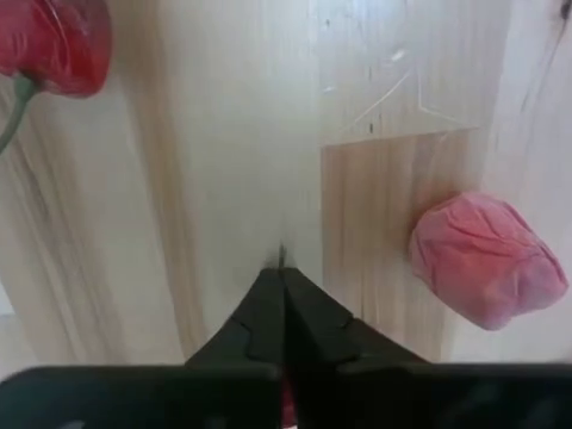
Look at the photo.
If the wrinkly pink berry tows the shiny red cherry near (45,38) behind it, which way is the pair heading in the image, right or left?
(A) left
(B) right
B

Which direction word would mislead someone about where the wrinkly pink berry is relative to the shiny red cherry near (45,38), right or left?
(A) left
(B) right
A

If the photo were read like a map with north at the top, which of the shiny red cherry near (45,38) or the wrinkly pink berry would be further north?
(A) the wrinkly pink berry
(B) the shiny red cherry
B

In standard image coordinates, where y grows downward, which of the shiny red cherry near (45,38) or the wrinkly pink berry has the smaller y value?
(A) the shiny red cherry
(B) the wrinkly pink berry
A

